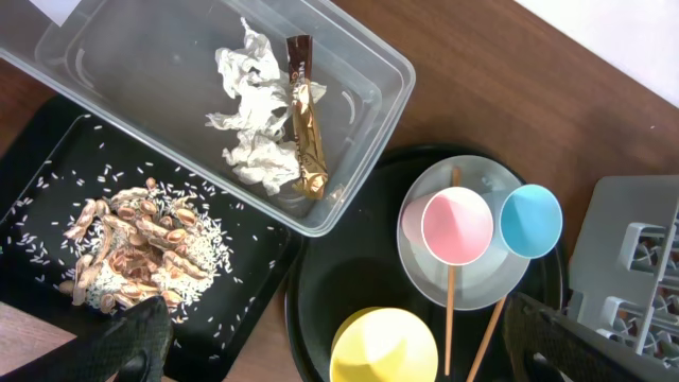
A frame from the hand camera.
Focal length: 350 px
Tell me whether the jaws would still fall short of the food scraps once pushed 30 cm along their axis.
Answer: No.
Left or right: which way must the jaws travel to line up with the wrapper?
Answer: Left, judging by the image.
Lateral shift needed to align the end effector with the crumpled paper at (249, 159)?
Answer: Best guess: 9.2 cm to the left.
sideways offset the food scraps vs gripper
Answer: Estimate: 19.9 cm to the left.
Along the approach axis only, how far from the fingertips to the crumpled paper?
Answer: About 25.5 cm.
how far till the fingertips are even with the wrapper
Answer: The wrapper is 26.9 cm ahead.
